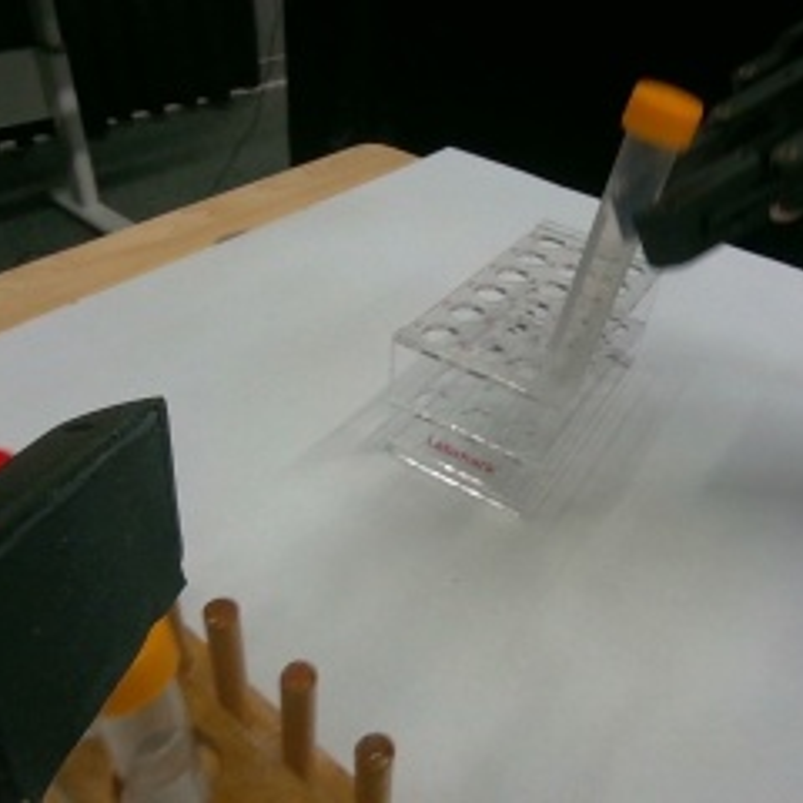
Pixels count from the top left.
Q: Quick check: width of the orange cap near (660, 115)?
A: approximately 0.021 m
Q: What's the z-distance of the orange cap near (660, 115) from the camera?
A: approximately 0.204 m
